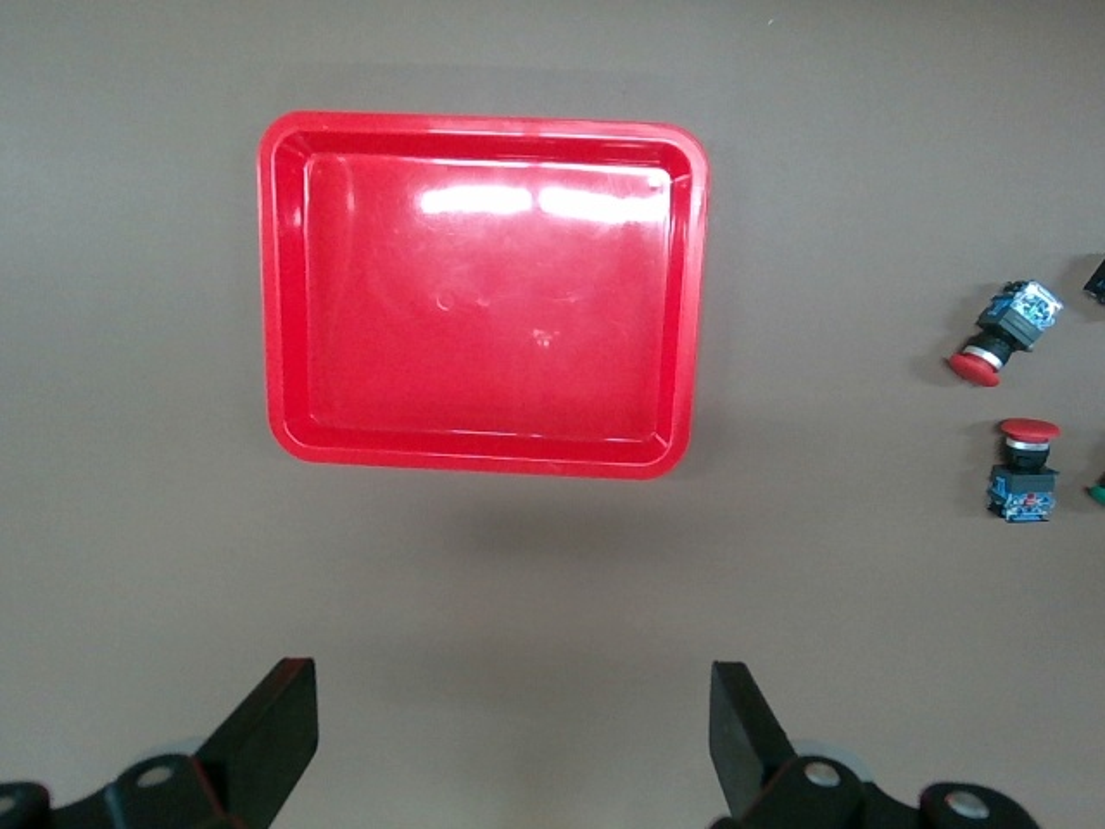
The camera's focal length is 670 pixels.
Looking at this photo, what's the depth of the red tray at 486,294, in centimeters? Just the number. 53.0
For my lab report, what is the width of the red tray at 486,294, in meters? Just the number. 0.330
